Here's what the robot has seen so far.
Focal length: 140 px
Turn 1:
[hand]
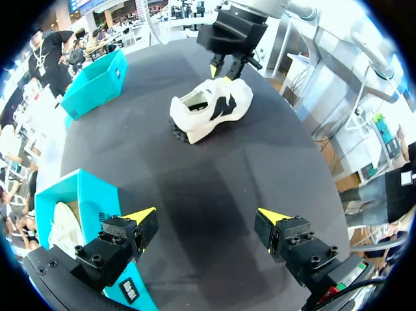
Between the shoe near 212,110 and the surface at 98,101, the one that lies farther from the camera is the surface at 98,101.
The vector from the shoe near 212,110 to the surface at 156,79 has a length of 38.3 cm.
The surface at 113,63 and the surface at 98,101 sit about 18.2 cm from each other.
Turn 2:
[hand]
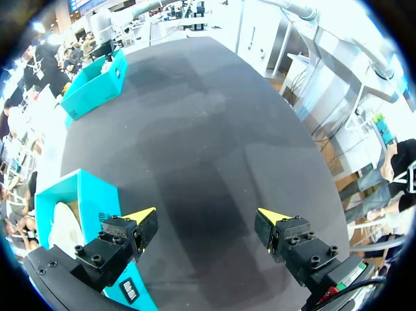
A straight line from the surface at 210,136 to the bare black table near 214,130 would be 2.6 cm long.
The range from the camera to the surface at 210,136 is 37.4 cm.
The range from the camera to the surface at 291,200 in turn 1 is 30.0 cm.
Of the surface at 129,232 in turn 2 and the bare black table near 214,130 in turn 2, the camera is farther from the bare black table near 214,130 in turn 2.
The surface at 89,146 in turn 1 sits 36.0 cm from the camera.
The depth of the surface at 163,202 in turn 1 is 29.8 cm.
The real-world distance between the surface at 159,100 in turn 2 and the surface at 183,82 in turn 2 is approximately 13.1 cm.
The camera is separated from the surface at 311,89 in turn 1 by 51.5 cm.
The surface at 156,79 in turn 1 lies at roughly 50.2 cm from the camera.
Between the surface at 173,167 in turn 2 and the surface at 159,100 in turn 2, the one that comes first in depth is the surface at 173,167 in turn 2.
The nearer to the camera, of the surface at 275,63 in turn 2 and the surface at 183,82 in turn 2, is the surface at 183,82 in turn 2.
